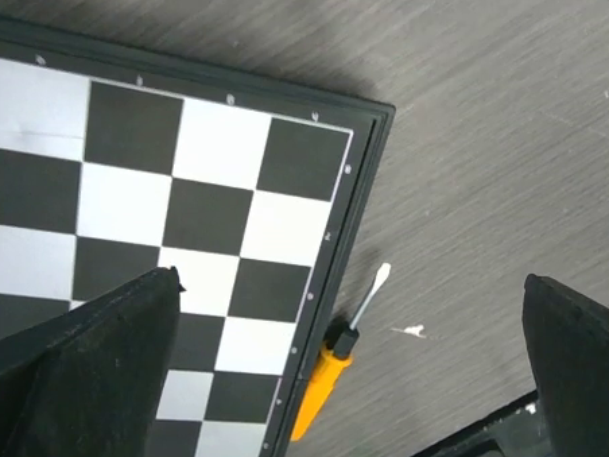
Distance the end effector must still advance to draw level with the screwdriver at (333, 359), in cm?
approximately 6.2 cm

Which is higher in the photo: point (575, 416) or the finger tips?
the finger tips

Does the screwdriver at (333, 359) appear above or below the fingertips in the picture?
below

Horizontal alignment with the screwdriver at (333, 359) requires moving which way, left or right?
left

